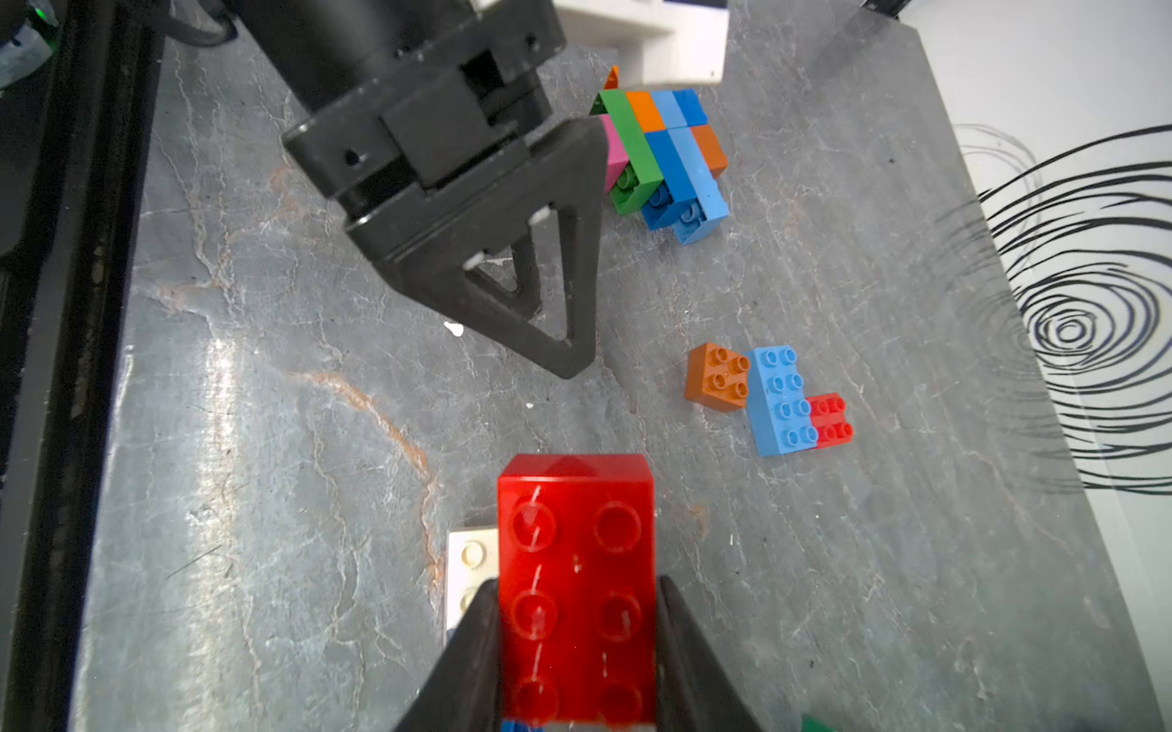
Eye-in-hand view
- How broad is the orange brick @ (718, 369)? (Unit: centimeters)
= 3.7
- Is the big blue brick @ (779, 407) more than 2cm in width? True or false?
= True
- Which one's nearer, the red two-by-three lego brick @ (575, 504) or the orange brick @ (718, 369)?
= red two-by-three lego brick
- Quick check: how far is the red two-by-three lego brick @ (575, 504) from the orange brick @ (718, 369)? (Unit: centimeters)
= 19.5
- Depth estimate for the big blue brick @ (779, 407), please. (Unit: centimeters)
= 25.5
